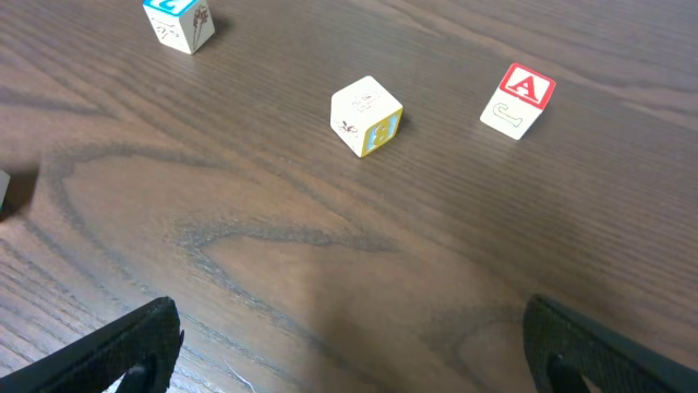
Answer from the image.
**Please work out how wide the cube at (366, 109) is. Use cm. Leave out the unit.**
3.9

